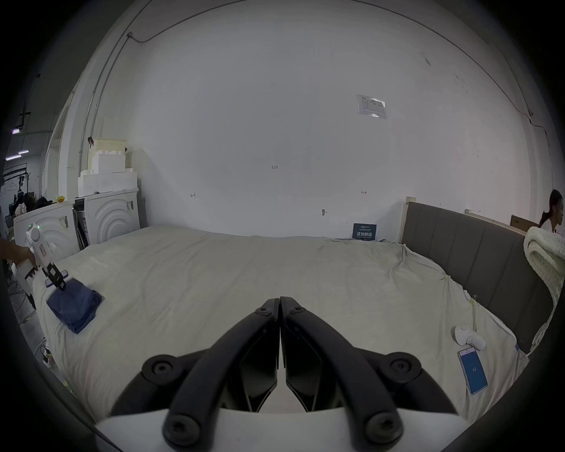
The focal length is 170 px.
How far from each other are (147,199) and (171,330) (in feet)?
4.846

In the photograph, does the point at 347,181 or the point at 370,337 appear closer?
the point at 370,337

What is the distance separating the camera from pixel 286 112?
96.7 cm

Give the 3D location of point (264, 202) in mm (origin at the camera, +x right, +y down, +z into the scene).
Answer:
(-127, -167, 1132)

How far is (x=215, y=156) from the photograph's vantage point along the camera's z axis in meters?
1.093

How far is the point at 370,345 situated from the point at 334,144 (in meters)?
1.083

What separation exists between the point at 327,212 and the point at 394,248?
49.9 cm

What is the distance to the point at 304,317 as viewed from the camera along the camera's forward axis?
0.254ft

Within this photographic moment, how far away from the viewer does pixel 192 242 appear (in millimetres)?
910

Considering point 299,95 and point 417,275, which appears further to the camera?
point 299,95

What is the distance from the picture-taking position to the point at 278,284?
1.835ft

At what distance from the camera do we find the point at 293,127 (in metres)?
0.990

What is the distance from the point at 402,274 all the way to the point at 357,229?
55.5cm

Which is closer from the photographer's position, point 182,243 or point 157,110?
point 182,243

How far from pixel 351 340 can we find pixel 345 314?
0.308ft

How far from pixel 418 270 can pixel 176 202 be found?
169.1cm

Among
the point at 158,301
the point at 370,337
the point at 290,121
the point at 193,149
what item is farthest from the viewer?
the point at 193,149

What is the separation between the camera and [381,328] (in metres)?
0.341

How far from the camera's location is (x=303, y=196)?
1.095 m

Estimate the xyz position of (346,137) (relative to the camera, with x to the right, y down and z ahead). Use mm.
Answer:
(422, -595, 966)

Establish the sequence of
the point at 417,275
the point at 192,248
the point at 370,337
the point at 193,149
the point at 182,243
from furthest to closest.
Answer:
1. the point at 193,149
2. the point at 182,243
3. the point at 192,248
4. the point at 417,275
5. the point at 370,337

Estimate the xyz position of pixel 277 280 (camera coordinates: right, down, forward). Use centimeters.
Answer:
(-2.1, 19.5, 58.7)

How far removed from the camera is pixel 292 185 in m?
1.087
